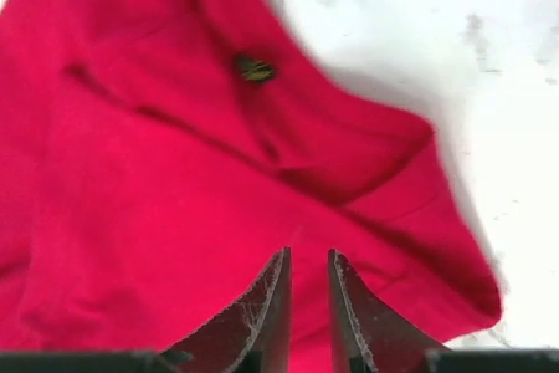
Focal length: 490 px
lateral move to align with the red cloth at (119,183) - 3.3 inches left
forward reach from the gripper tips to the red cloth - 2.5 inches
